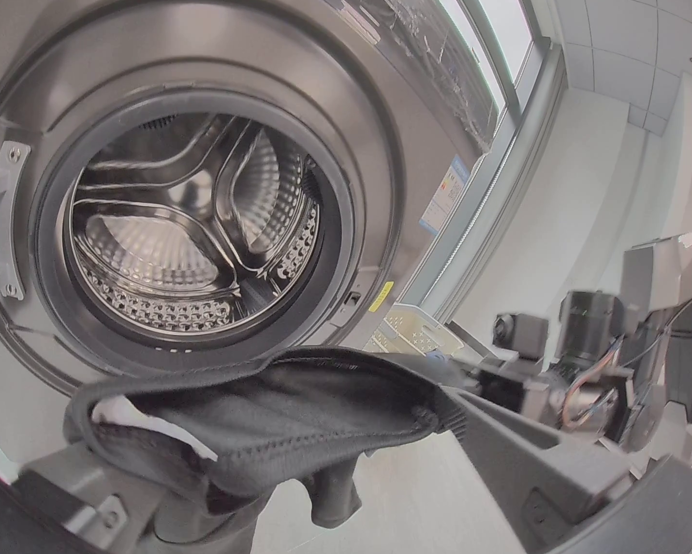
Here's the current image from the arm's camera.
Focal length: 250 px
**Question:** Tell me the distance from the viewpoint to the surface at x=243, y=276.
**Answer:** 564 millimetres

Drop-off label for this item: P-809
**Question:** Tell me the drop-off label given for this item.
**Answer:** The drop-off label is P-809.

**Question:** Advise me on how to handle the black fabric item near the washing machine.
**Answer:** Keep a steady grip on the fabric and keep loose parts from catching on the rim of the opening.

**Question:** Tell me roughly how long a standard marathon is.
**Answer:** A standard marathon is about 42.2 kilometres long.

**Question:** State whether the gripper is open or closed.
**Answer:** The gripper's jaws look spread apart, with the dark fabric stretching between them.

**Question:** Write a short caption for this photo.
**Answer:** Robot doing the laundry

